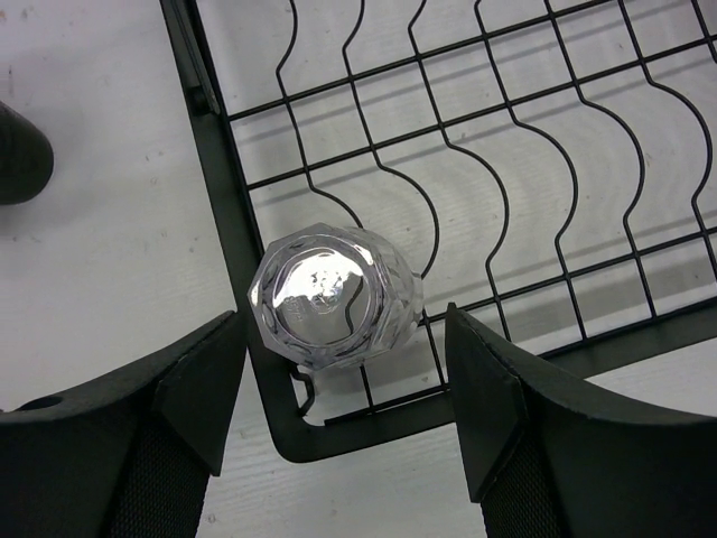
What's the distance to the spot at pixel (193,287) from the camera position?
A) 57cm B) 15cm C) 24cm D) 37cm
C
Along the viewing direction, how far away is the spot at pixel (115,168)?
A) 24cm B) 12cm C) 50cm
A
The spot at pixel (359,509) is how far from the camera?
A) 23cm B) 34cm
A
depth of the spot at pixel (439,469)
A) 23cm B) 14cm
A
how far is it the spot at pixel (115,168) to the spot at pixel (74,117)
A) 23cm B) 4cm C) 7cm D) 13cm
B
